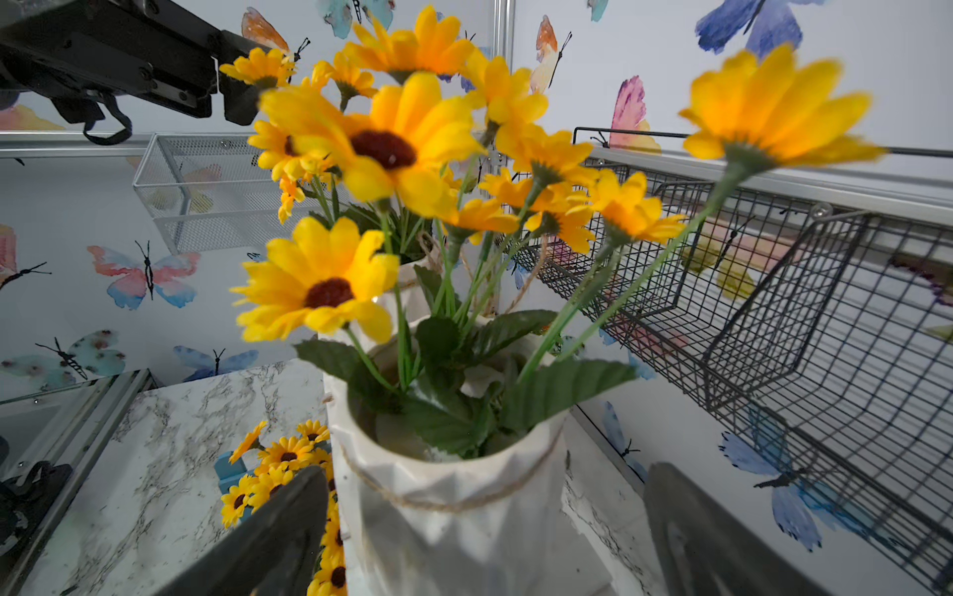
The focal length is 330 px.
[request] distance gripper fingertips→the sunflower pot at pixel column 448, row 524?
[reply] 14mm.
